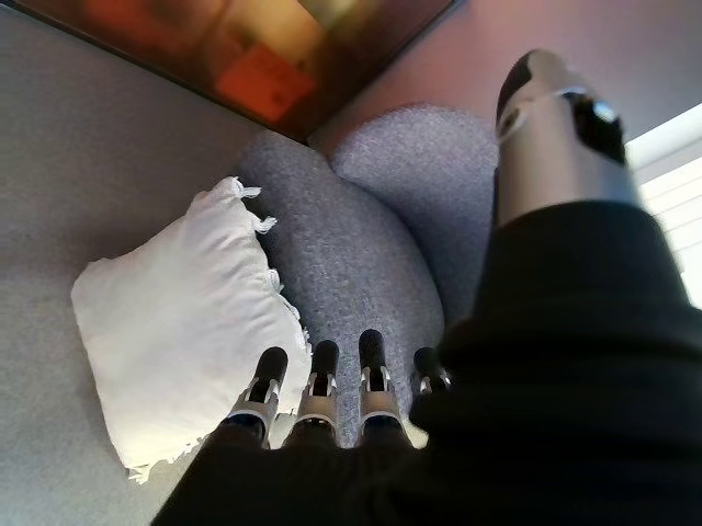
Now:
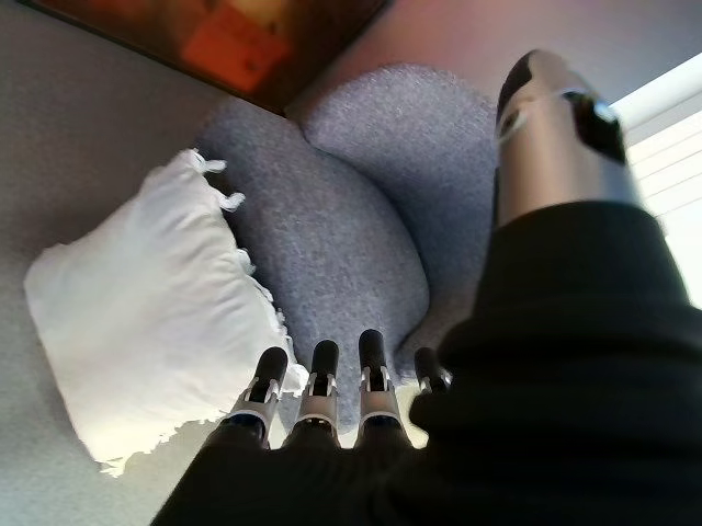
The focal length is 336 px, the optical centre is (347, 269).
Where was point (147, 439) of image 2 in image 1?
[173, 448]
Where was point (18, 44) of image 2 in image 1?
[74, 75]
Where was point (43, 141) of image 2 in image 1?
[93, 164]
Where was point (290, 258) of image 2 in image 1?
[316, 279]
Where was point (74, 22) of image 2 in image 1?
[124, 57]
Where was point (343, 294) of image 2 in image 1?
[365, 315]
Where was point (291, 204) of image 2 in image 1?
[319, 229]
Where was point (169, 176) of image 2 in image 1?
[212, 201]
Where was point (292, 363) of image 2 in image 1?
hidden
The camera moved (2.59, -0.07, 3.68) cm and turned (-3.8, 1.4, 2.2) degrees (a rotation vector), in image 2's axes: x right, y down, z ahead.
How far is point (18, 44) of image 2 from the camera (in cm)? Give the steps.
Same point in image 1: (74, 75)
Lens distortion: too large to triangulate
Depth ≈ 70.3 cm
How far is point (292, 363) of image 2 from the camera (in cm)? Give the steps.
Same point in image 1: hidden, so can't triangulate
Depth ≈ 49.1 cm
